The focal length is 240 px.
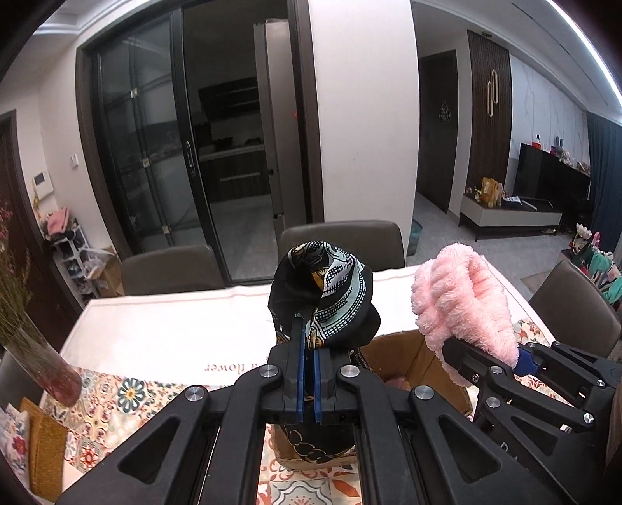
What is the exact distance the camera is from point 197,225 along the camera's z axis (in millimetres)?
1545

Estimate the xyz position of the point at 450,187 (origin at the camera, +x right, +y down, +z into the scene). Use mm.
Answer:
(1754, -955, 2467)

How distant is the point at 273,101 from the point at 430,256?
177.3cm

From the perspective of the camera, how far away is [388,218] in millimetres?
1485

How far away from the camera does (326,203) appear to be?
139.9cm

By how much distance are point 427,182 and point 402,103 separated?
2.335 metres

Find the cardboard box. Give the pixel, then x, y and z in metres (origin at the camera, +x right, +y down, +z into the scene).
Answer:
[404, 350], at (0.150, 0.133, 0.333)

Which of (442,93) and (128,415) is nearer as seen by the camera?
(128,415)

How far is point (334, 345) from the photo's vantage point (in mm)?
94

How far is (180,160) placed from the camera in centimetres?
125.6

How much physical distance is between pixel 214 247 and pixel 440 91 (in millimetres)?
3176

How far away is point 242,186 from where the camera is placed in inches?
127.34

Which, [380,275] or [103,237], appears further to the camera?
[103,237]

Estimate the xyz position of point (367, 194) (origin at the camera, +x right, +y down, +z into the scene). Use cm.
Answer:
(36.2, -42.7, 137.8)

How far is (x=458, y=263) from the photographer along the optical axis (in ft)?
0.392

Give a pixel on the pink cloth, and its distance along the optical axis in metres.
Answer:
(467, 299), 0.109 metres

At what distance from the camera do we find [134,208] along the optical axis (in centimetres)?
139.0

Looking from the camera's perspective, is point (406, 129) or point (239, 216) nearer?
point (406, 129)

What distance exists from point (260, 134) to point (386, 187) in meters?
2.528
